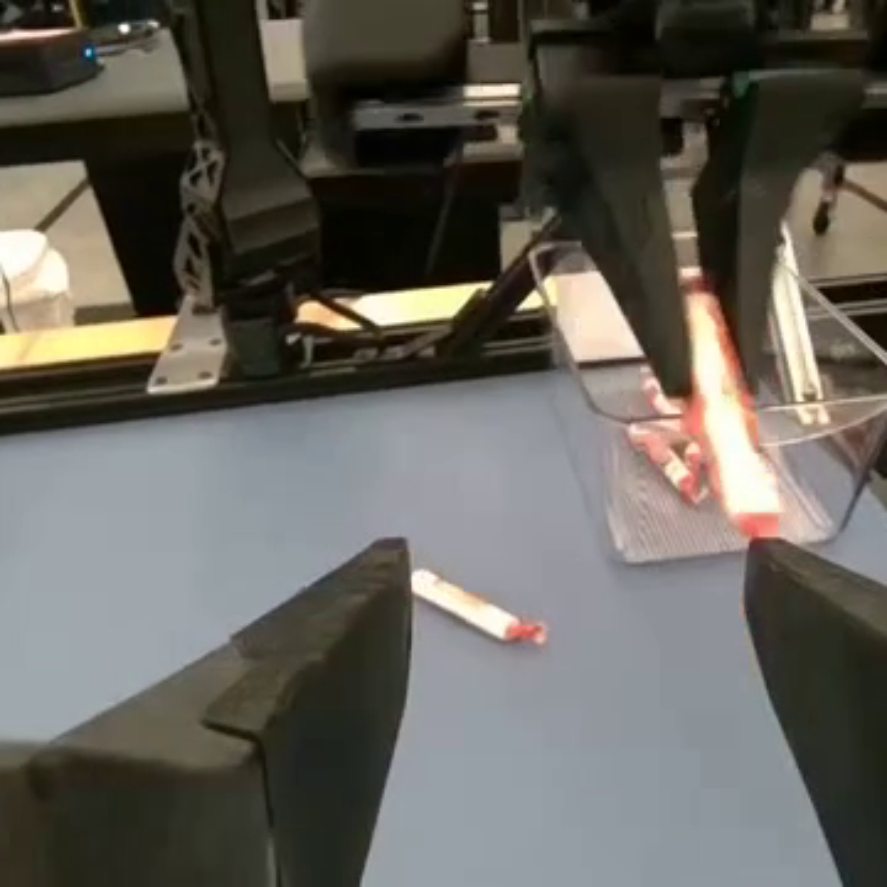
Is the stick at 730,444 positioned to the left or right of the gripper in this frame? Hmm, right.
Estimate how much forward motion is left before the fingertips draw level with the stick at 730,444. 0.080 m more.
